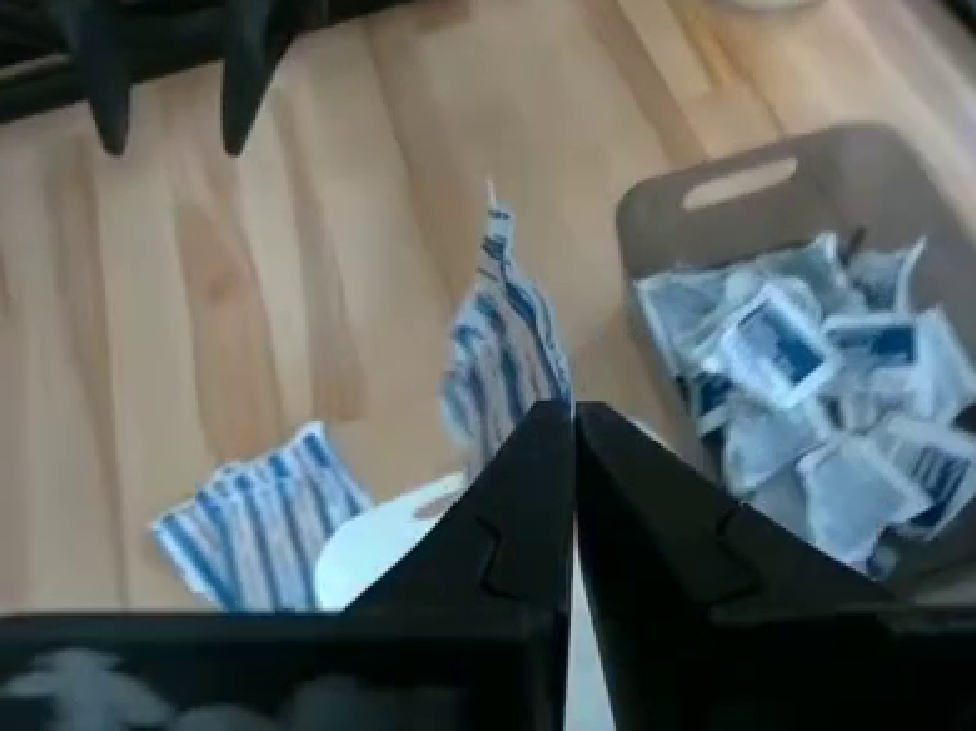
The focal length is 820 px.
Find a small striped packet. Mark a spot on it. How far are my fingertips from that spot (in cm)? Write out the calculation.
Where the fingertips would meet: at (589, 445), depth: about 10.9 cm
Small striped packet: at (241, 536), depth: about 38.1 cm
Ahead = object depth - fingertip depth = 38.1 - 10.9 = 27.2 cm
Right of the fingertips: about -13.7 cm
Down from the fingertips: about 9.0 cm
Distance = sqrt(ahead^2 + right^2 + down^2) = sqrt(27.2^2 + (-13.7)^2 + 9.0^2) = 31.8 cm
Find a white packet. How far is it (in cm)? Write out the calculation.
Pixel: (862, 496)
Edge pixels: (810, 456), (881, 530)
Size in the image = sqrt((881 - 810)^2 + (530 - 456)^2) = 103 px
Actual size: about 4.3 cm
Depth = focal length * actual size / size in the image = 820 * 4.3 / 103 = 34.2 cm
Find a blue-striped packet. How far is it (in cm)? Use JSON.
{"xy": [506, 371], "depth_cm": 13.6}
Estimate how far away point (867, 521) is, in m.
0.34
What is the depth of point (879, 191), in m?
0.38
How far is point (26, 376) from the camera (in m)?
0.44
